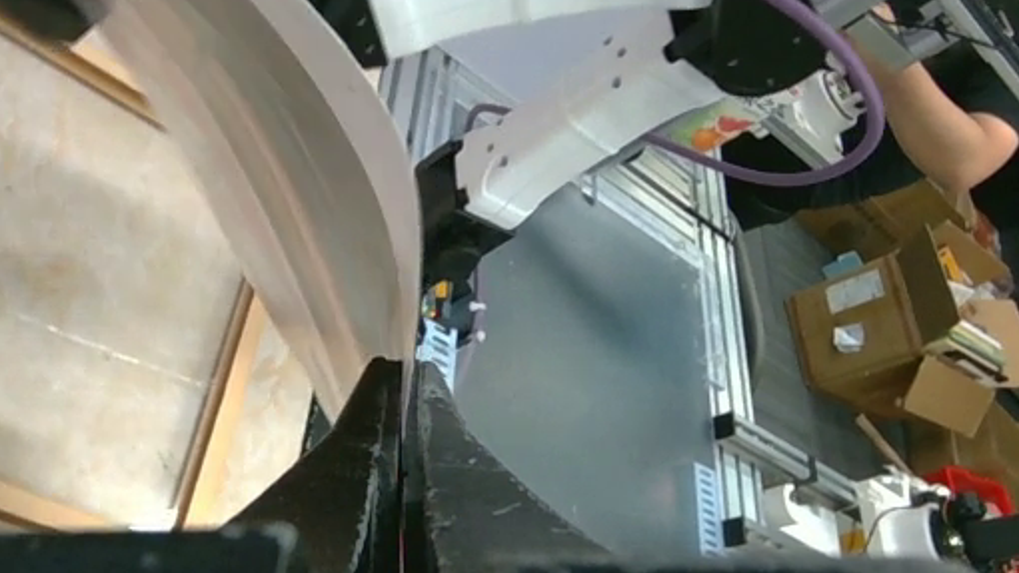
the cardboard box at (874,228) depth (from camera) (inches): 114.4
